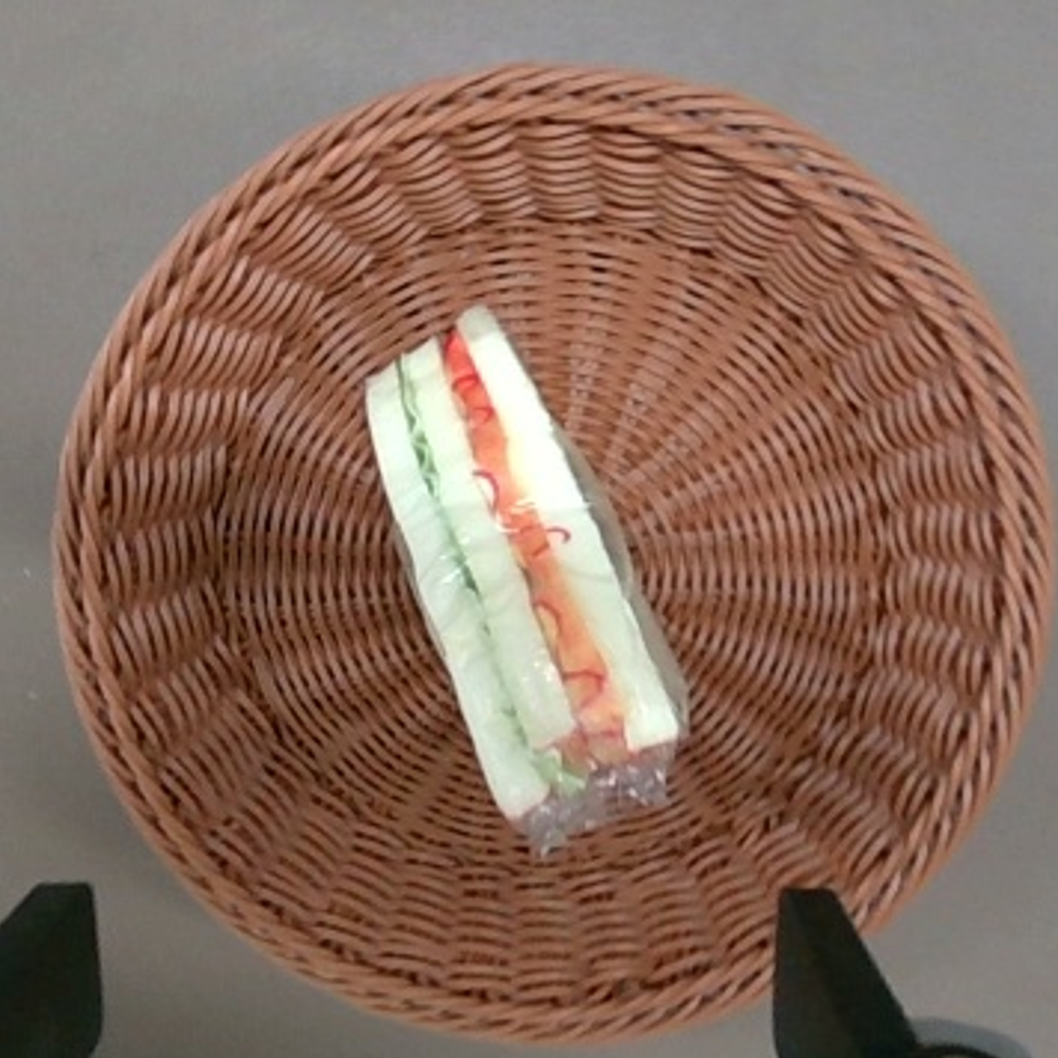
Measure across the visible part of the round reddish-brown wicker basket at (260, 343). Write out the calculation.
Actual span: about 28.8 cm
Edge pixels: (132, 810), (974, 295)
Apparent span = sqrt((974 - 132)^2 + (810 - 295)^2) = 987 px
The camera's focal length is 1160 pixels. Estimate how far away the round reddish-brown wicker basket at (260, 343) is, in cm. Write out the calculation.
Depth = focal length * actual span / apparent span = 1160 * 28.8 / 987 = 33.8 cm
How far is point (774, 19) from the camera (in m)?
0.359
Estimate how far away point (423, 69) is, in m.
0.361
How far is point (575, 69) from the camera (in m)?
0.308
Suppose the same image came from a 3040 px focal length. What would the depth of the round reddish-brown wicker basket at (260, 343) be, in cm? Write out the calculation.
Depth = focal length * actual span / apparent span = 3040 * 28.8 / 987 = 88.7 cm
